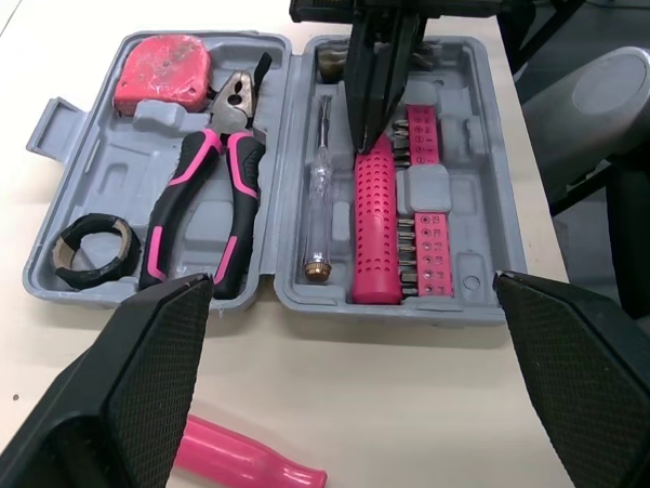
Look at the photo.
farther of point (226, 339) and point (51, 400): Point (226, 339)
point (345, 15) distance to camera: 0.23 m
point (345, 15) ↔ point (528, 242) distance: 0.16 m
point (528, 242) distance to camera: 0.24 m
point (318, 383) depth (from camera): 0.20 m
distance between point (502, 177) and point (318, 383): 0.14 m
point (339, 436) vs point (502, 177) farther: Point (502, 177)
